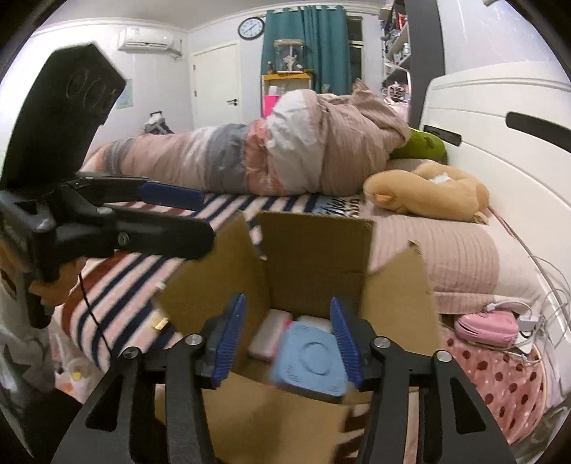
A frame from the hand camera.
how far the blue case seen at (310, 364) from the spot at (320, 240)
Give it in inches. 5.3 inches.
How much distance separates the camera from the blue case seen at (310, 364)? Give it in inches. 8.1 inches.
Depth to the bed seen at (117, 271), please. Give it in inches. 15.8 inches.
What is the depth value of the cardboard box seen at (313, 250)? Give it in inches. 9.6 inches.
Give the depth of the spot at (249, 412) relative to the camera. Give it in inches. 4.7 inches.
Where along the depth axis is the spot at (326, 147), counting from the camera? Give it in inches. 22.8 inches.
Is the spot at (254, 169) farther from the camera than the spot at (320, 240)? Yes.
